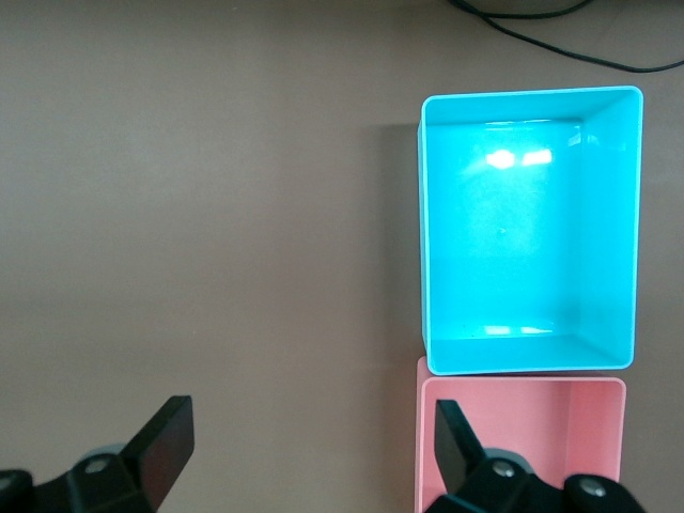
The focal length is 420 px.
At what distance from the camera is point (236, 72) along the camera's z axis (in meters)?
0.55

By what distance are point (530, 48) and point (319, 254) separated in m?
0.39

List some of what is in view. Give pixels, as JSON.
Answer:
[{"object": "pink bin", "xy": [424, 449]}]

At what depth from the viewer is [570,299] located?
1.878 ft

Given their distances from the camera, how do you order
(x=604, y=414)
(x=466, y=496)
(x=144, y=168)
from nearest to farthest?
(x=466, y=496) → (x=604, y=414) → (x=144, y=168)

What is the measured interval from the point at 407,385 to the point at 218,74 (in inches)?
19.84

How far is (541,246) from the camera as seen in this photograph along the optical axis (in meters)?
0.57

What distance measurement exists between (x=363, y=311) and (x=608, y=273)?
0.31 meters

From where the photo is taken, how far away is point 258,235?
0.58 meters

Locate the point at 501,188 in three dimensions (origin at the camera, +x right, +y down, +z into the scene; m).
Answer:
(0.213, -0.095, 0.560)

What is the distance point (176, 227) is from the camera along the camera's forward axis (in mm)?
578

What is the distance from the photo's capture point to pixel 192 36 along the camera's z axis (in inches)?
21.62

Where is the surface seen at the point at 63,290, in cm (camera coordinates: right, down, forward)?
(-40.6, 4.6, 59.2)

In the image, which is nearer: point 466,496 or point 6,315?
point 466,496

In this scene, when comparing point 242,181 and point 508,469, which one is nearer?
point 508,469

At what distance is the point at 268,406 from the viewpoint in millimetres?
602

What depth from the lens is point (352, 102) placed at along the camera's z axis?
21.75 inches

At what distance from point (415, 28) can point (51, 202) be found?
555 mm
